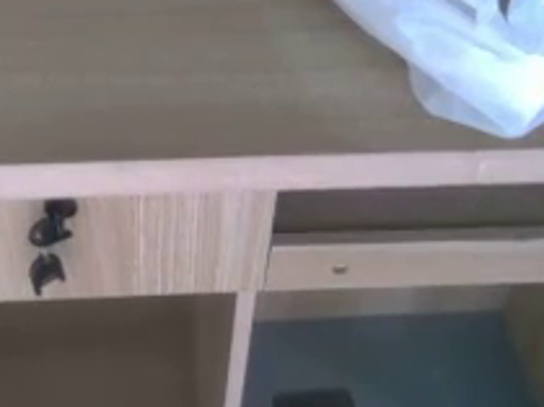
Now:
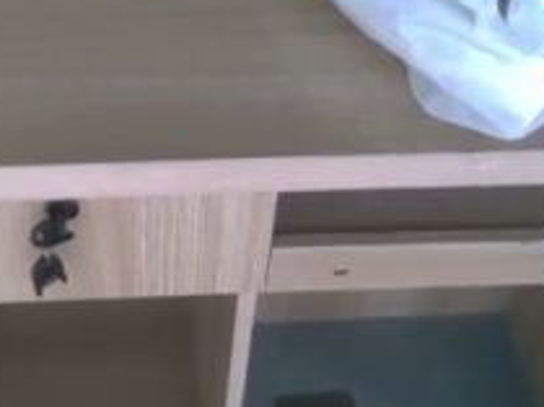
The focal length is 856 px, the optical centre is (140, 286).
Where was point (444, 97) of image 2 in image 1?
[444, 95]
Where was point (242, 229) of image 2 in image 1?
[241, 228]
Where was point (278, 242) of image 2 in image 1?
[277, 240]
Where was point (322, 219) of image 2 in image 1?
[321, 217]
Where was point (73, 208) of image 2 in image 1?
[72, 207]
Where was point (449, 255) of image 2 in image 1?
[449, 253]
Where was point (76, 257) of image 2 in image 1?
[74, 256]
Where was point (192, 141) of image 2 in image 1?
[192, 139]
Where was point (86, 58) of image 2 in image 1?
[85, 56]
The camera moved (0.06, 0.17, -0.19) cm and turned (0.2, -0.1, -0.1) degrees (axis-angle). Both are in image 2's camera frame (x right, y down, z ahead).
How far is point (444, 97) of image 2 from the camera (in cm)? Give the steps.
Same point in image 1: (444, 95)
Lens distortion: small
With the camera's turn undone = (444, 95) rotated by (-0.2, 0.1, 0.1) degrees = (446, 99)
Parallax in x = 446 - 444 = 2 px, too small to triangulate
Estimated depth: about 55.0 cm
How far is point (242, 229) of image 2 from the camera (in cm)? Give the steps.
Same point in image 1: (241, 228)
Lens distortion: small
With the camera's turn undone = (241, 228) rotated by (-0.2, 0.1, 0.1) degrees = (243, 231)
Parallax in y = 231 - 229 = 2 px, too small to triangulate
Estimated depth: about 59.9 cm
